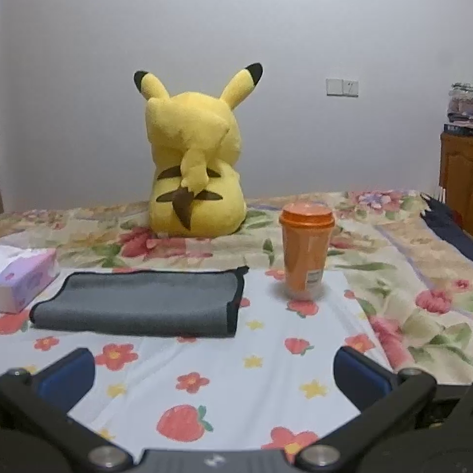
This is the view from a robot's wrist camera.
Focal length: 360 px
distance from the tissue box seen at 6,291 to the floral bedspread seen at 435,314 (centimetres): 69.3
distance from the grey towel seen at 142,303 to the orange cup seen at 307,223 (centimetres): 26.6
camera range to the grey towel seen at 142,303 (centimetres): 52.7
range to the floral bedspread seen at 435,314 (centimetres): 51.0
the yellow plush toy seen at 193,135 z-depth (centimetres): 76.7
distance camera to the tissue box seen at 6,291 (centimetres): 50.7
